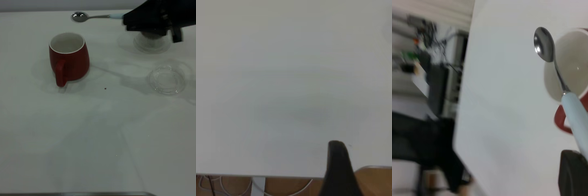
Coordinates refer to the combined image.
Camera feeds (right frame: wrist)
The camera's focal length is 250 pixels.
real distance point x=562, y=62 to point x=462, y=46 - 96.9 centimeters
real distance point x=398, y=82 to point x=473, y=163 - 230.2 centimeters
real distance point x=477, y=156 to point x=452, y=122 - 124.1 centimeters
point x=440, y=126 z-depth - 184.6 centimeters
farther target (point x=452, y=122, point x=477, y=156) - Point x=452, y=122
